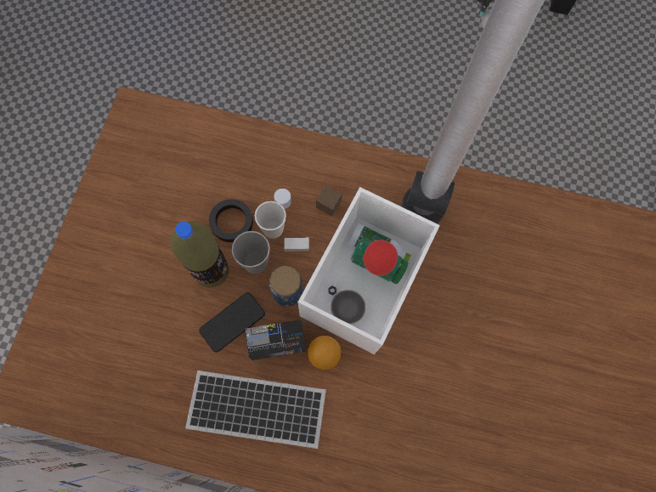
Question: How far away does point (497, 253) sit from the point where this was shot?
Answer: The camera is 1.41 metres from point (497, 253).

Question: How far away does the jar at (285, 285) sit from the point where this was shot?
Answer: 1.26 metres from the camera.

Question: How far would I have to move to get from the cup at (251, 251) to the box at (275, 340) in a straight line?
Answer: Approximately 0.25 metres.

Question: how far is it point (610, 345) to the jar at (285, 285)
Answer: Around 0.80 metres.

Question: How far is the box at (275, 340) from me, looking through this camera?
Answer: Looks like 1.26 metres.

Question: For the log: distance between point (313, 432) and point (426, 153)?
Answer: Somewhere around 1.56 metres.

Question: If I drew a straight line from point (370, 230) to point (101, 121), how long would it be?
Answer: Roughly 1.67 metres in a straight line.

